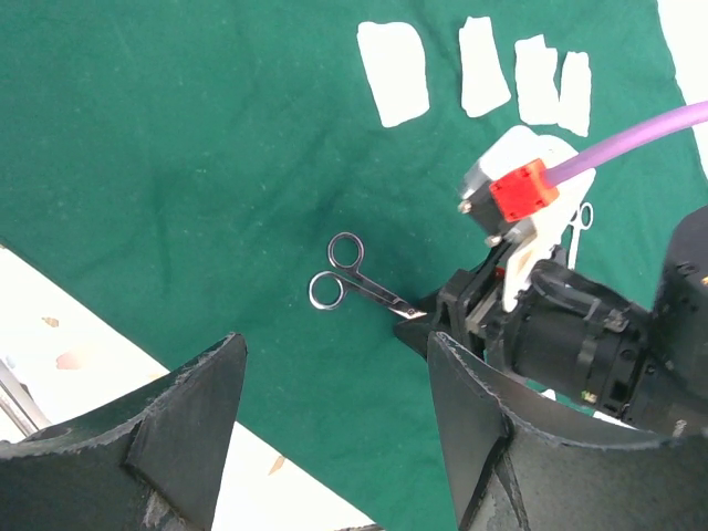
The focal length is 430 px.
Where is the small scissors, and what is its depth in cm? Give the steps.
Position in the image: (586, 226)
Opposite edges: (568, 254), (589, 202)
Size in the image = sqrt((589 - 568)^2 + (254 - 202)^2) = 56 px
Actual size: about 6.0 cm
Distance = focal length * actual size / size in the image = 430 * 6.0 / 56 = 46.1 cm
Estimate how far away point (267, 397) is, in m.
0.28
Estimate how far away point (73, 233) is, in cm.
22.1
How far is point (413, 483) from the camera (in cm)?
35.9
